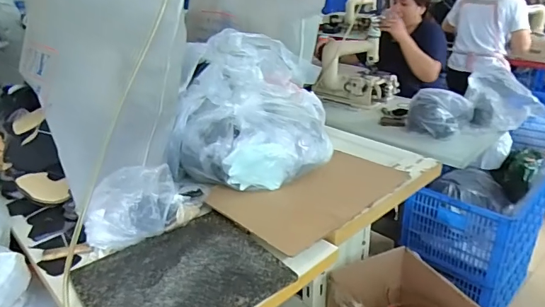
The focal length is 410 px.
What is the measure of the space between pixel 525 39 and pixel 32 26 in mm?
2242

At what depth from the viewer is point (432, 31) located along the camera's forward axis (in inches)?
79.88

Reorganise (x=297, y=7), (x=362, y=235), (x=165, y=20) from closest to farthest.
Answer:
1. (x=165, y=20)
2. (x=297, y=7)
3. (x=362, y=235)

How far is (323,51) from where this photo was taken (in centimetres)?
180.5

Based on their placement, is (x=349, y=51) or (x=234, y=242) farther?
(x=349, y=51)

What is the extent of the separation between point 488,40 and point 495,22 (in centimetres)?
9.1

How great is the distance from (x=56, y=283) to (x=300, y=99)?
0.83 meters

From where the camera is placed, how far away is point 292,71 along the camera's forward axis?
1.30 m

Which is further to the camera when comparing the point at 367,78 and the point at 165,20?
the point at 367,78

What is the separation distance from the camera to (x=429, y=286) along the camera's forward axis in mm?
1266

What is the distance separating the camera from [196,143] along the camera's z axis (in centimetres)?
109.7

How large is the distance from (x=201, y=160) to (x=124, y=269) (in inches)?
13.56

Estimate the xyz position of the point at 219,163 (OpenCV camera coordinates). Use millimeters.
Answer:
(-141, 25, 1095)

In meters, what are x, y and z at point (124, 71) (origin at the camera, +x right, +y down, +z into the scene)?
(-0.369, -0.206, 1.036)

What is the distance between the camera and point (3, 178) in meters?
1.20

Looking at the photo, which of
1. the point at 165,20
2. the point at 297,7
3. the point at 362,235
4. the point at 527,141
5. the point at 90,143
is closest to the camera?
the point at 165,20

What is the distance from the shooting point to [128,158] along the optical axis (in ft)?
3.19

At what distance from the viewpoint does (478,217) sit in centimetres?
140.6

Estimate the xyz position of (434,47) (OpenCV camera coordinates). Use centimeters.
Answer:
(80.1, -52.2, 204.6)

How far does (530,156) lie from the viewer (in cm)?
153.4

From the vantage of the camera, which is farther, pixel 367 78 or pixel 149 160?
pixel 367 78

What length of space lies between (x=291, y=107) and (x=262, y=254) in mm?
483

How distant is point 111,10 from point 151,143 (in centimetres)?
32.7
